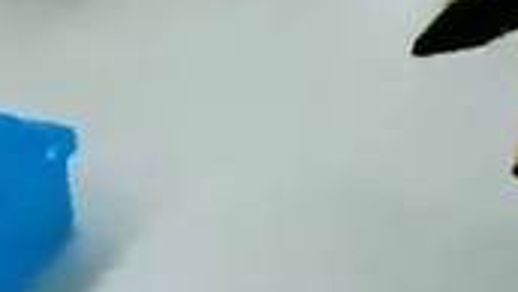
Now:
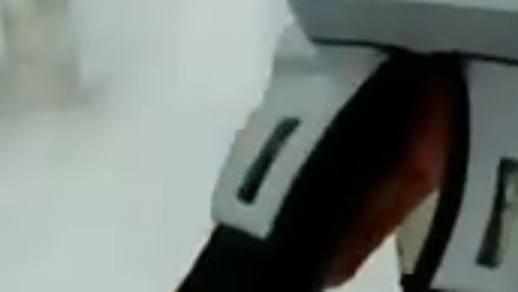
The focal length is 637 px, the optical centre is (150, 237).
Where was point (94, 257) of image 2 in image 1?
[246, 80]
